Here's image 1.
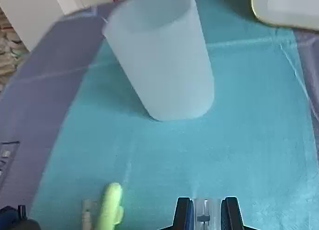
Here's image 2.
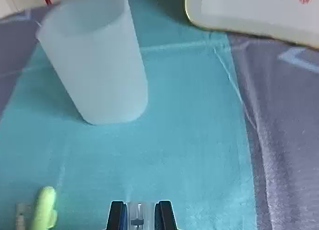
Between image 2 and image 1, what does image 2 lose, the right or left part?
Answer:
Left.
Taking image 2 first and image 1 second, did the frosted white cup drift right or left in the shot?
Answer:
Right.
